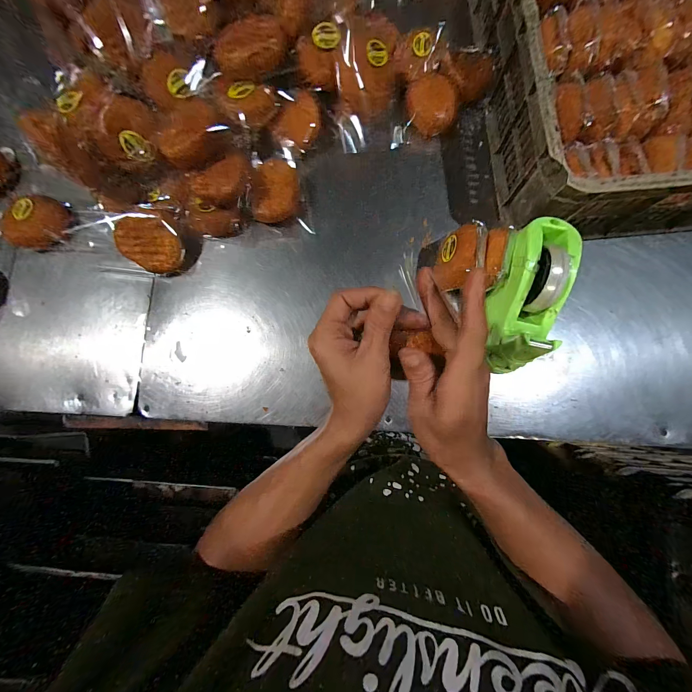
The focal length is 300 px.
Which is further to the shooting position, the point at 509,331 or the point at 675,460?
the point at 675,460

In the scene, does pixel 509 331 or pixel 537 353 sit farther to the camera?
pixel 509 331

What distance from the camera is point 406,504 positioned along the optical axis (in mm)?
320

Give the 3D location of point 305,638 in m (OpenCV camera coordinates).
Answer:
(-0.024, 0.174, 0.177)

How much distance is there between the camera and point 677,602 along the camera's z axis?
53.4cm

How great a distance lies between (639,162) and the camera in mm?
404

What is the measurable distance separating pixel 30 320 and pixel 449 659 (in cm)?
72.3

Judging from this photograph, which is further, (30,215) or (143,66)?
(30,215)

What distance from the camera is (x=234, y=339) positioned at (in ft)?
1.607

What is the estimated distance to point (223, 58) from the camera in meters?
0.447

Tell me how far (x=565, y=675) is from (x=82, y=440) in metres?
0.906

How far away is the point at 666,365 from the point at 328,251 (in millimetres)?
557

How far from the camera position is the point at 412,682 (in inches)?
6.39

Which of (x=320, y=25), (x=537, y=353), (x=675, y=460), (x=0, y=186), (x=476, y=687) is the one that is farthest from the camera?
(x=675, y=460)

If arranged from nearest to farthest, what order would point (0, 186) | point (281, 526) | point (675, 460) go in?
point (281, 526), point (0, 186), point (675, 460)

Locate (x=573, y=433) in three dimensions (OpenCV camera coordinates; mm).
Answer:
(342, 131, 448)

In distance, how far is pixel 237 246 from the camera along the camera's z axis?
1.643 ft

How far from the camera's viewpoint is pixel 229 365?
1.602ft

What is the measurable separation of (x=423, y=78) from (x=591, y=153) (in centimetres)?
28.5

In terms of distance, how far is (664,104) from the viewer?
406 mm

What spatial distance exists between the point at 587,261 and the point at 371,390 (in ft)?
1.553

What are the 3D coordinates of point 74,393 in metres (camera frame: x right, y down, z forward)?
(-0.456, 0.080, 0.500)

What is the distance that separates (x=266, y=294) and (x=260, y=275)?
36 millimetres
